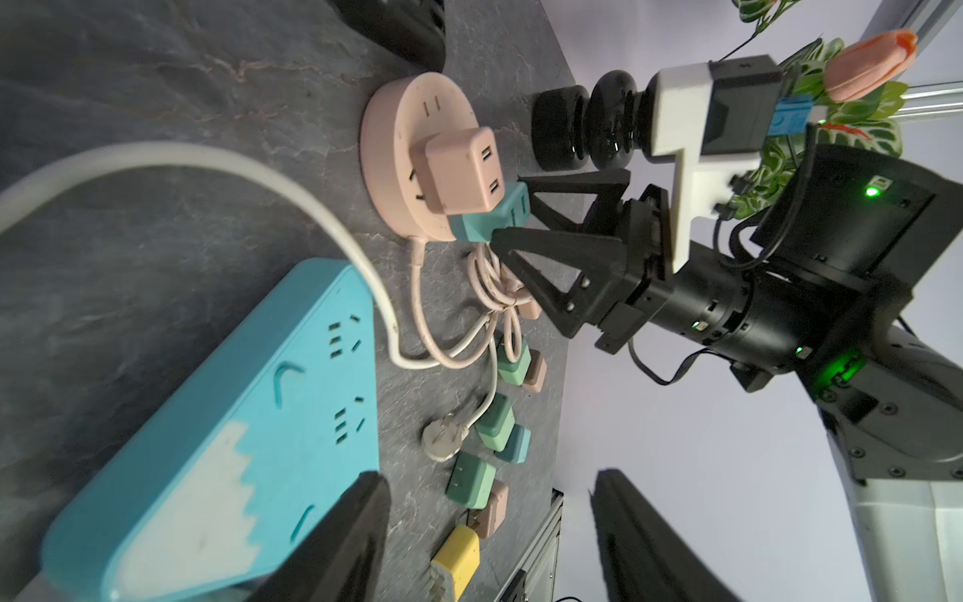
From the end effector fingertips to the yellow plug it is 273 mm.
